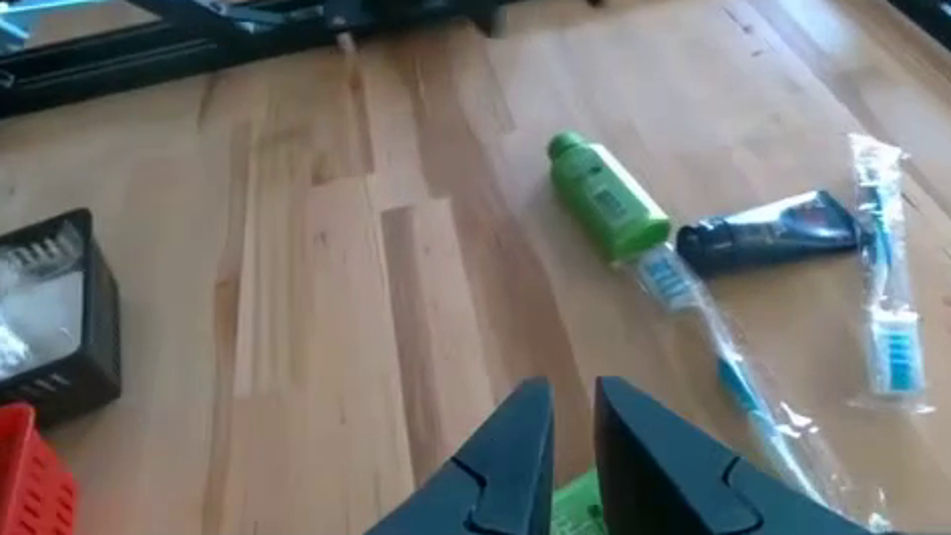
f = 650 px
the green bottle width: 3.9 centimeters
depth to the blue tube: 33.9 centimeters
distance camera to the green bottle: 35.9 centimeters
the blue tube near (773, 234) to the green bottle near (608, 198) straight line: 8.9 centimeters
